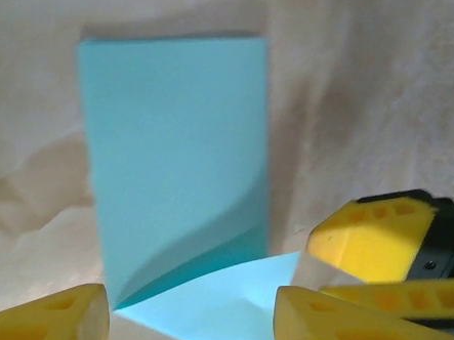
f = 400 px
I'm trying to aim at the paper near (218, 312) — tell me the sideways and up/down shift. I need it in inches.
right: 0.5, then down: 3.2
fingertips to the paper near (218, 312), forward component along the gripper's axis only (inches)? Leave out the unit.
2.8
